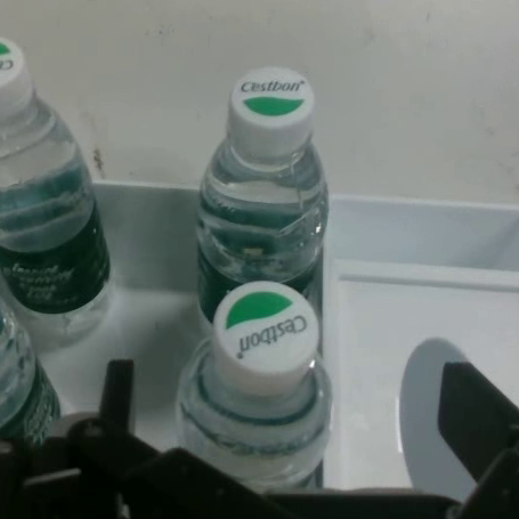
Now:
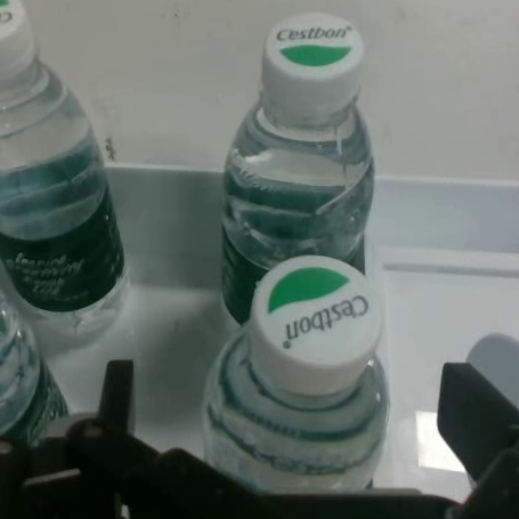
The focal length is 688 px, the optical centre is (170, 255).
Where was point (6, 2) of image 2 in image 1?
[7, 51]
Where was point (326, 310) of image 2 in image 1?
[273, 327]
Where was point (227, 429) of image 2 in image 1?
[196, 420]
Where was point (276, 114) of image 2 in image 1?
[242, 151]
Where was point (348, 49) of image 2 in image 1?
[301, 101]
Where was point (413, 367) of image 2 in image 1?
[361, 367]
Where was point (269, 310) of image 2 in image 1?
[227, 327]
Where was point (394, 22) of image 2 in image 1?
[363, 42]
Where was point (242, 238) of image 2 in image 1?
[213, 253]
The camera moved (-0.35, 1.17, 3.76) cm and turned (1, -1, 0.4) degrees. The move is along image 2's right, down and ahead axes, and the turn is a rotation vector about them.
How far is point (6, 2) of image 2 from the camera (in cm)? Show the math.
Match in image 1: (7, 51)
Lens distortion: small
Corrected for the turn = (7, 51) rotated by (-1, 1, -0.4) degrees = (19, 66)
Parallax in y = 66 - 2 = 64 px
Pixels from centre = 66 - 255 = -189 px
Depth = (focal length * move down - pixels from centre * move ahead) / parallax = (688 * 1.17 - (-189) * 3.76) / 64 = (804.96 - (-710.64)) / 64 = 1515.6 / 64 = 23.7 cm
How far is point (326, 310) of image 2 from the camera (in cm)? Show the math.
Match in image 1: (273, 327)
Lens distortion: small
Corrected for the turn = (273, 327) rotated by (-1, 1, -0.4) degrees = (286, 339)
Parallax in x = 286 - 326 = -40 px
Pixels from centre = 286 - 170 = 116 px
Depth = (focal length * move right - pixels from centre * move ahead) / parallax = (688 * (-0.35) - 116 * 3.76) / (-40) = (-240.8 - 436.16) / (-40) = -676.96 / (-40) = 16.9 cm
